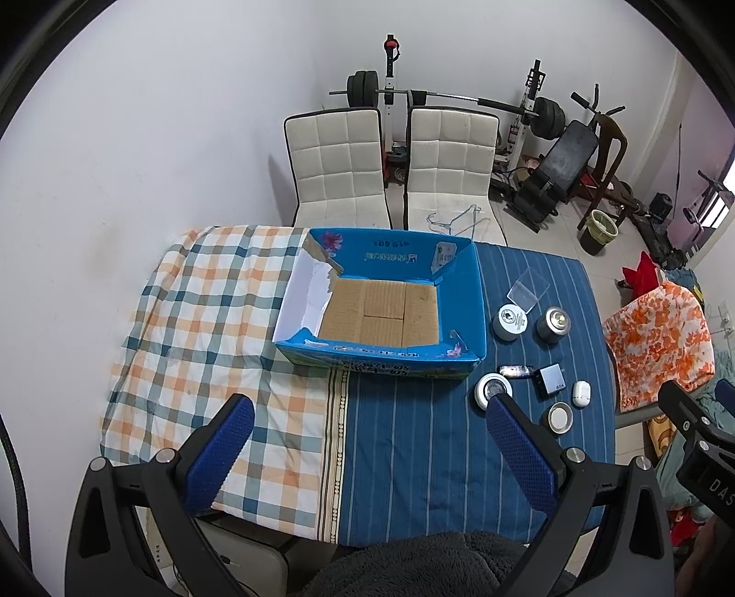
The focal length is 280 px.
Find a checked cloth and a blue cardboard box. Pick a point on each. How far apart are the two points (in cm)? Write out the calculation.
Checked cloth: at (197, 345), depth ≈ 54.6 cm
Blue cardboard box: at (333, 256), depth ≈ 57.7 cm
Gap across the image ≈ 36.4 cm
Depth gap = 57.7 - 54.6 = 3.1 cm
Distance = √(gap across the image² + depth gap²) = √(36.4² + 3.1²) = 36.5 cm
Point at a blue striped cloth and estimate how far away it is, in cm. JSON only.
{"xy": [425, 469], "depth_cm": 41.9}
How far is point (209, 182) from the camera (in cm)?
75.5
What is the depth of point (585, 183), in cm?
150.2
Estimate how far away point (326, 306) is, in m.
0.573
